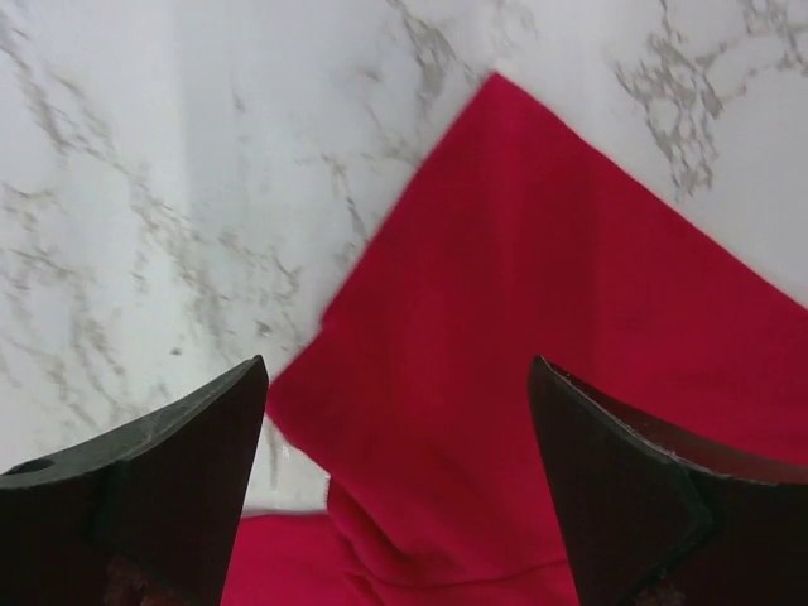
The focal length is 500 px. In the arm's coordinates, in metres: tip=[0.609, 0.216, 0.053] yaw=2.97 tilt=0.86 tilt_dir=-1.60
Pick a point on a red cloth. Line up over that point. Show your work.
Red cloth: at (520, 249)
Going straight down, the gripper lands at: (408, 361)
Error right in the image ≈ 0.039 m
Error up in the image ≈ 0.038 m
Image right, in the arm's axes = (cos(yaw), sin(yaw)) = (cos(2.97), sin(2.97)) = (-0.985, 0.171)
Image up, in the arm's axes = (-sin(yaw), cos(yaw)) = (-0.171, -0.985)
Move = error right × image right + error up × image up = 0.039 × (-0.985, 0.171) + 0.038 × (-0.171, -0.985) = (-0.045, -0.031) m
Goal = tip + move = (0.609, 0.216) + (-0.045, -0.031) = (0.564, 0.185) m
Distance to move = √((-0.045)² + (-0.031)²) = 0.055 m
Lined up to begin with (within 0.02 m)? 0.055 ≥ 0.02, so no
